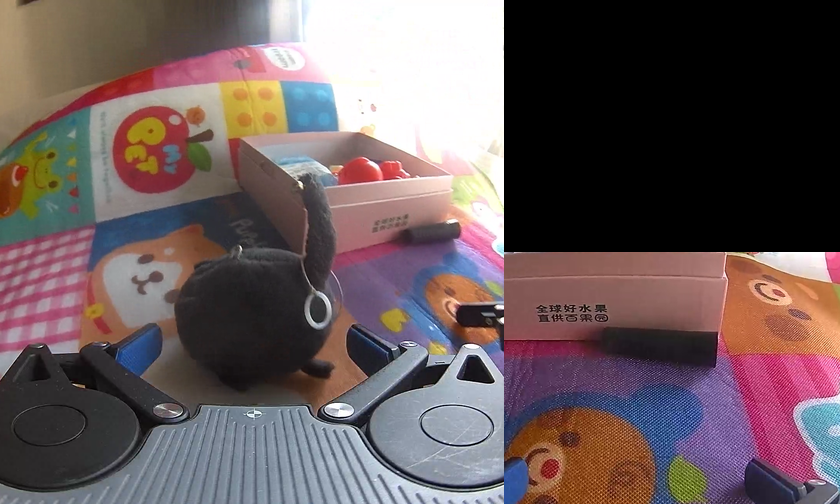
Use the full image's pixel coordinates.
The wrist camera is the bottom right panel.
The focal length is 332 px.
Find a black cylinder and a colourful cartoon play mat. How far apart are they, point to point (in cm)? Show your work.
Black cylinder: at (659, 345), depth ≈ 20.7 cm
Colourful cartoon play mat: at (786, 394), depth ≈ 18.7 cm
Offset in the image plane ≈ 8.2 cm
Depth offset = 20.7 - 18.7 = 2.0 cm
Total distance = √(offset in the image plane² + depth offset²) = √(8.2² + 2.0²) = 8.4 cm
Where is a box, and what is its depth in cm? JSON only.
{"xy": [586, 300], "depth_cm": 20.5}
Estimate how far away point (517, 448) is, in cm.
16.3
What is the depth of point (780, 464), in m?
0.151
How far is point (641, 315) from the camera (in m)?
0.211
